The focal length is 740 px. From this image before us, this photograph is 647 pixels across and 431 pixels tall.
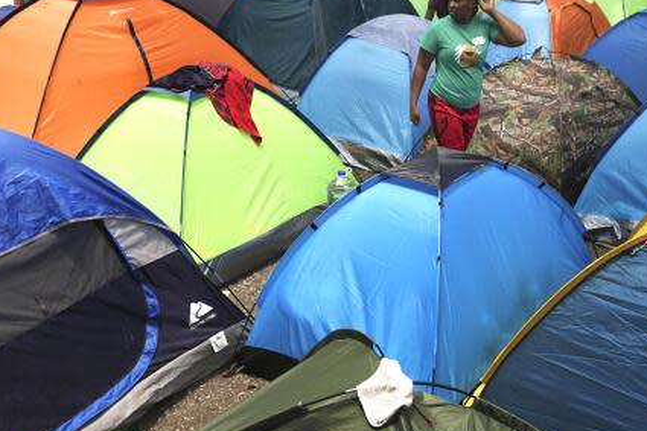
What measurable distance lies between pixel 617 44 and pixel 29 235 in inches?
238

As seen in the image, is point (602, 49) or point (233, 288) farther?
point (602, 49)

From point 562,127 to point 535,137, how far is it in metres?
0.24

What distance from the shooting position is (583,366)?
3.28 m

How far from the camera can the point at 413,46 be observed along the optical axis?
673 centimetres

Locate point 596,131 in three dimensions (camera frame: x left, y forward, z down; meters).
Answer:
(-2.19, 6.06, -0.68)

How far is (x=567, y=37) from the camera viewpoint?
26.3 feet

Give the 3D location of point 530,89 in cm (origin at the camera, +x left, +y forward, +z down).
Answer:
(-169, 609, -104)

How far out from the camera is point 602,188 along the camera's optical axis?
5.49m

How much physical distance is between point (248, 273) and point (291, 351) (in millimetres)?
1305

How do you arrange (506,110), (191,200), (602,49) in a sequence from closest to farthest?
(191,200), (506,110), (602,49)

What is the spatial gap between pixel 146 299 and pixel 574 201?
3.54 m

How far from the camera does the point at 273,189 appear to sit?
541cm

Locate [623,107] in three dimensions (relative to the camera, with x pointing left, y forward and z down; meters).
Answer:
(-2.46, 6.18, -0.90)

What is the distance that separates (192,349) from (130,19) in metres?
3.39

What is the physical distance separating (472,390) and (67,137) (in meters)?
4.07

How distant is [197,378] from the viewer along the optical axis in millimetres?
4257

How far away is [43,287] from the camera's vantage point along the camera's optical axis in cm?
360

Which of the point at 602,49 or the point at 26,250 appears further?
the point at 602,49

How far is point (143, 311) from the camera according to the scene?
13.3ft

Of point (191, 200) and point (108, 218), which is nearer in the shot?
point (108, 218)

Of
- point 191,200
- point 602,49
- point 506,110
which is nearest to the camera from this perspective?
point 191,200

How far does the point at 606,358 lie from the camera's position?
3.24 meters
